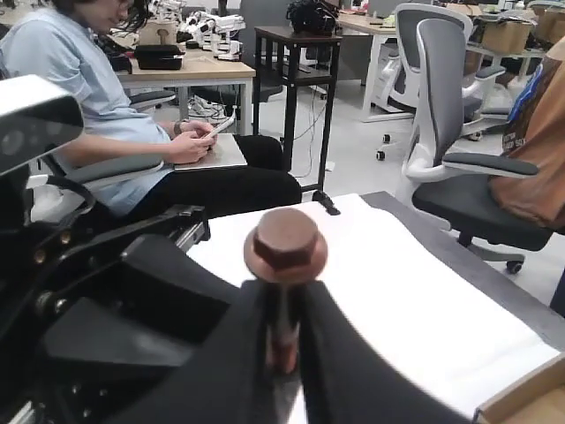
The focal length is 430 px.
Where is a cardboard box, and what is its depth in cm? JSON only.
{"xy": [503, 37], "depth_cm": 294.5}
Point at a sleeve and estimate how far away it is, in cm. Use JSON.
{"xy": [38, 50], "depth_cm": 104.0}
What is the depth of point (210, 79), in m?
1.646
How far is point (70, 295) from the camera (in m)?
0.161
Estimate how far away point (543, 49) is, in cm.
324.3
